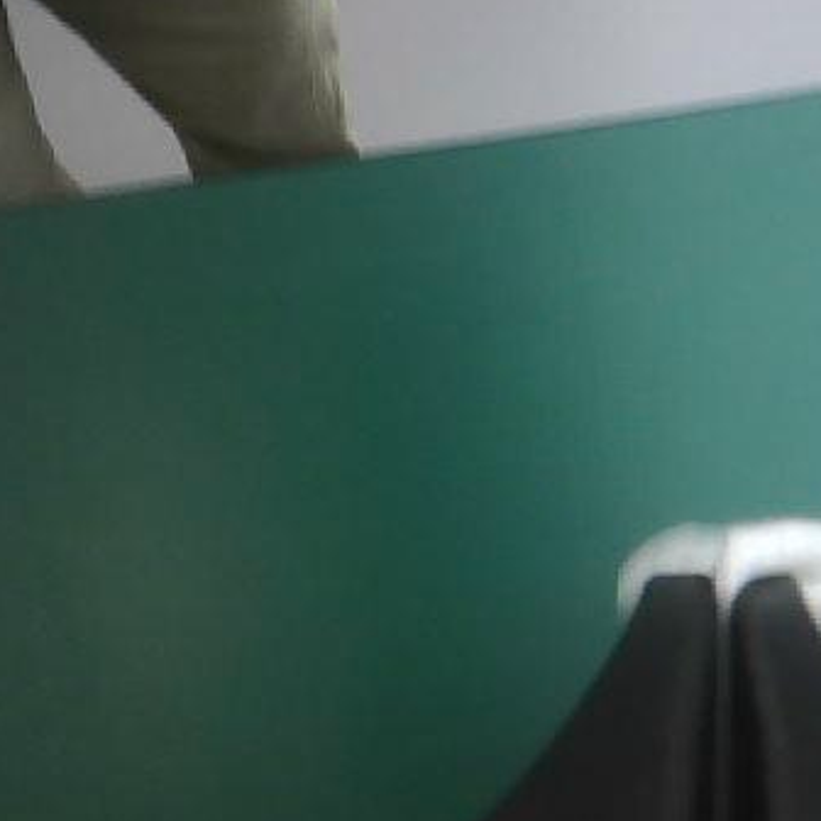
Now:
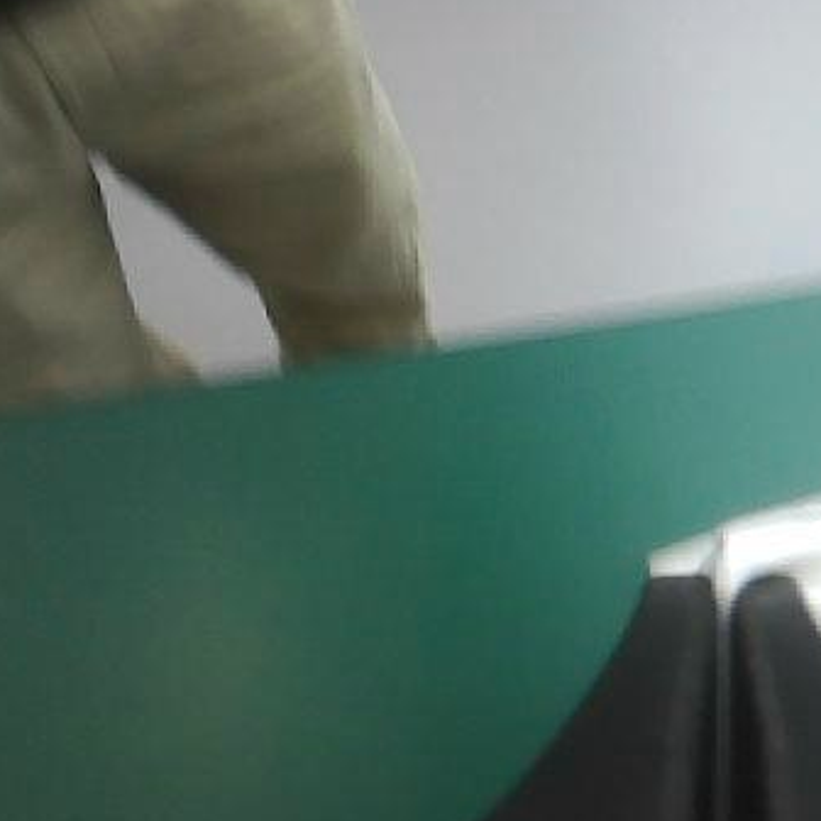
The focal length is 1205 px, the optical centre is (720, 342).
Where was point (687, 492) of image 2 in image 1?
[603, 301]
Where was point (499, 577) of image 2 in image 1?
[421, 376]
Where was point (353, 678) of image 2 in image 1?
[279, 465]
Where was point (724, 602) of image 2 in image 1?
on the gripper
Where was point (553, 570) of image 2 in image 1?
[473, 370]
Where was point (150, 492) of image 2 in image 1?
[72, 296]
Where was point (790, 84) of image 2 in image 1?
out of view
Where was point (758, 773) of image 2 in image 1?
on the gripper
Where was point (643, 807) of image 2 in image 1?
on the gripper
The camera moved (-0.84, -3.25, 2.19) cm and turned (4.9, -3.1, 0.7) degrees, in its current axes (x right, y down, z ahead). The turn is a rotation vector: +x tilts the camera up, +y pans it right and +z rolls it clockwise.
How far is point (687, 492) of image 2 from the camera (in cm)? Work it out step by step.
In image 1: (603, 301)
Lens distortion: small
With the camera's turn undone = (603, 301) rotated by (-4.9, 3.1, -0.7) degrees = (669, 405)
Disparity in y = 405 - 492 = -87 px
Pixels from centre = 405 - 342 = 63 px
Depth = (focal length * move down - pixels from centre * move ahead) / disparity = (1205 * (-3.25) - 63 * 2.19) / (-87) = (-3916.25 - 137.97) / (-87) = -4054.22 / (-87) = 46.6 cm
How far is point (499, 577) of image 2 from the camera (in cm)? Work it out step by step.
In image 1: (421, 376)
Lens distortion: small
With the camera's turn undone = (421, 376) rotated by (-4.9, 3.1, -0.7) degrees = (489, 482)
Disparity in y = 482 - 577 = -95 px
Pixels from centre = 482 - 342 = 140 px
Depth = (focal length * move down - pixels from centre * move ahead) / disparity = (1205 * (-3.25) - 140 * 2.19) / (-95) = (-3916.25 - 306.6) / (-95) = -4222.85 / (-95) = 44.5 cm
